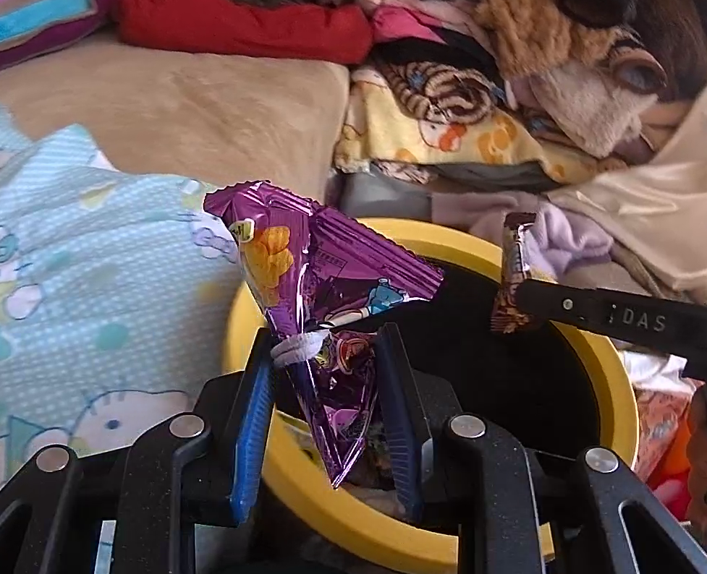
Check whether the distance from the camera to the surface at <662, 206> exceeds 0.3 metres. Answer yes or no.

yes

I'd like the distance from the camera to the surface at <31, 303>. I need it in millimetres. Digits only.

232

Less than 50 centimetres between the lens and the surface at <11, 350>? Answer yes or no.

yes

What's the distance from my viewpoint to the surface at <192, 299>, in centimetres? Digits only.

27.6

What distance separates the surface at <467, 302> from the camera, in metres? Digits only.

0.370

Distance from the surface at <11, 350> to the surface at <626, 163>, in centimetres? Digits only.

101.6

